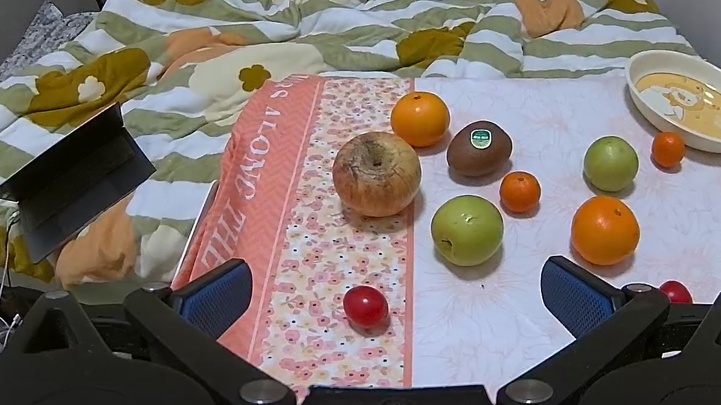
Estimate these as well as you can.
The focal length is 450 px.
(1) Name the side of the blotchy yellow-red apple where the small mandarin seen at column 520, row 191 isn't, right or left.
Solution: left
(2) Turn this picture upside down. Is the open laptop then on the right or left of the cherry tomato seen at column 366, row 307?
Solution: right
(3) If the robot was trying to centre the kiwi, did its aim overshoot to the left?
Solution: yes
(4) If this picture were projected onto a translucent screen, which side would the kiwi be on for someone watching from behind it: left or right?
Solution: left
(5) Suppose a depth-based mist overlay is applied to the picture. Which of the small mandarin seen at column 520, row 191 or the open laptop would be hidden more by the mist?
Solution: the open laptop
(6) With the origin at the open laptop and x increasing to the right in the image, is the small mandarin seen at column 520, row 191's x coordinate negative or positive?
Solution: positive
